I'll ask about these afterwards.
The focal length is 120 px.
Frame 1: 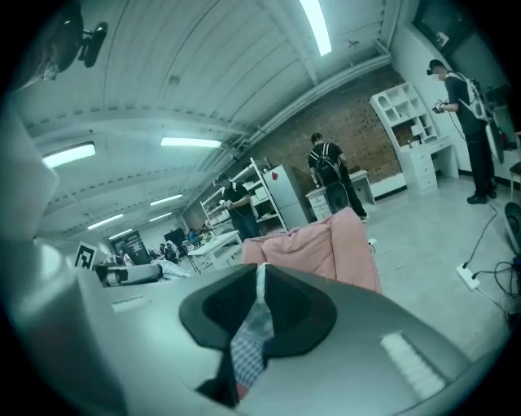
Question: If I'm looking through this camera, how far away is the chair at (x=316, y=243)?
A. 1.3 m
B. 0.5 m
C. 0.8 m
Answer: B.

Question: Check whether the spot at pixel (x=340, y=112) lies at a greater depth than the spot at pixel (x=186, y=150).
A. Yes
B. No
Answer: B.

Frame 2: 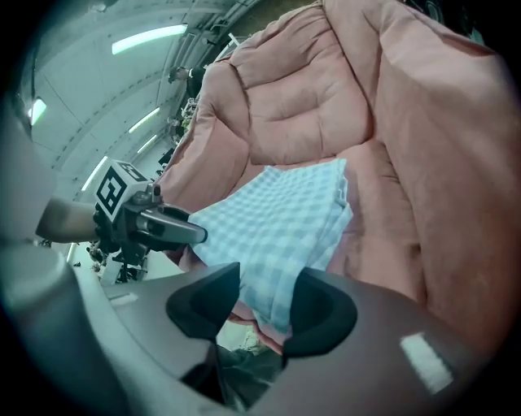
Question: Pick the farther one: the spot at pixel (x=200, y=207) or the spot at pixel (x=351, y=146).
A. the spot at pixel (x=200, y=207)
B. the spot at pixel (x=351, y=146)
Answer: A.

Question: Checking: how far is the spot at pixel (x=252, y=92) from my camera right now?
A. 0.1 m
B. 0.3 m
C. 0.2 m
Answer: B.

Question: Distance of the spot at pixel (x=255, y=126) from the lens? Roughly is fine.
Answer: 0.4 m

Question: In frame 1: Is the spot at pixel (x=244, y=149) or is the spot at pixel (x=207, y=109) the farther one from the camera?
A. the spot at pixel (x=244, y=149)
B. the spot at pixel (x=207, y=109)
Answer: A.

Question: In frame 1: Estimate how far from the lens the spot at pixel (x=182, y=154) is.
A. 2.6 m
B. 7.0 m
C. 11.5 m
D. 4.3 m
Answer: A.

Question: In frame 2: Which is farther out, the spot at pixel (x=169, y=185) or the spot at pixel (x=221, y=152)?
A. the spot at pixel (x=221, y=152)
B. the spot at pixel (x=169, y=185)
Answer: A.

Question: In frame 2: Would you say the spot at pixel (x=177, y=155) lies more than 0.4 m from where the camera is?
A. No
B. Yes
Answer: A.

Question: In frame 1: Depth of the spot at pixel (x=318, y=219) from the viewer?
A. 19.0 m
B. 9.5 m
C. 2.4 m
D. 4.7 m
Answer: C.

